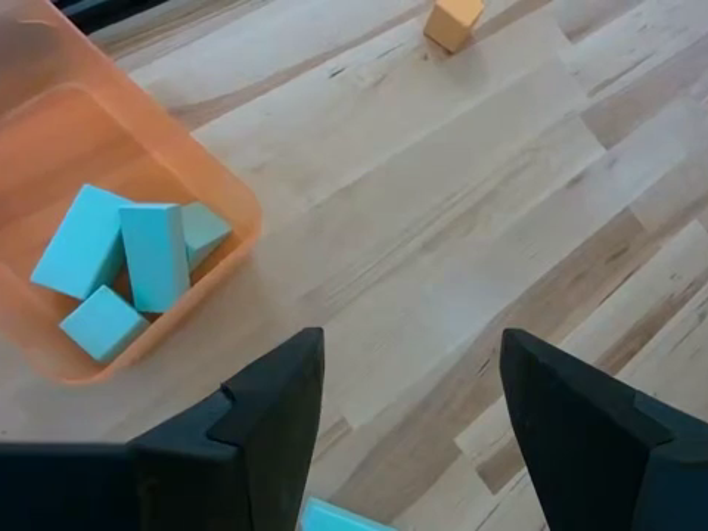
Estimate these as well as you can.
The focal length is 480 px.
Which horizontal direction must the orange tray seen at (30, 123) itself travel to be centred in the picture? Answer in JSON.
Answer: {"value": "right"}
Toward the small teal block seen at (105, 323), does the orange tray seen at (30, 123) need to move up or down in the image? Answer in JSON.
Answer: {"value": "down"}
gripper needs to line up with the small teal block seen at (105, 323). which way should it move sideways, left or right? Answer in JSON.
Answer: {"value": "left"}
